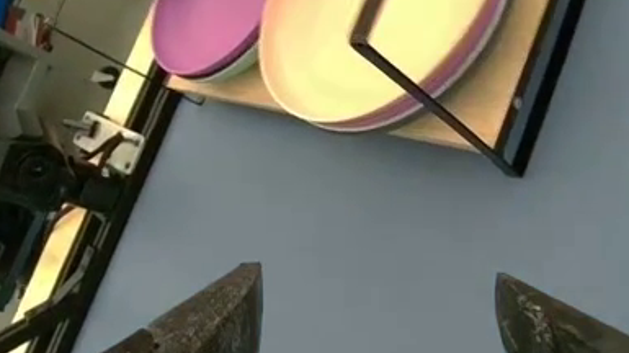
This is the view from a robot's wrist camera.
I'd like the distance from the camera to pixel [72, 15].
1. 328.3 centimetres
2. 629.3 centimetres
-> 1
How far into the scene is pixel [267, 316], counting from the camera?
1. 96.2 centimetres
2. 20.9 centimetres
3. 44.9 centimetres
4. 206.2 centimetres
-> 3
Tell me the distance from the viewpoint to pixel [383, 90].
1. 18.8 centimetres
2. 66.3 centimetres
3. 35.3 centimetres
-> 3
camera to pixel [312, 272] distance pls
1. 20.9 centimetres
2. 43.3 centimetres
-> 2
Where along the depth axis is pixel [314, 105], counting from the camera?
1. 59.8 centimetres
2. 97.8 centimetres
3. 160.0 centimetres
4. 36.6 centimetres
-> 4
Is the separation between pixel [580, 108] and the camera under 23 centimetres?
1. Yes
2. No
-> 2
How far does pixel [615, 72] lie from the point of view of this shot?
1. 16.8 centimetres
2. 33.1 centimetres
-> 2
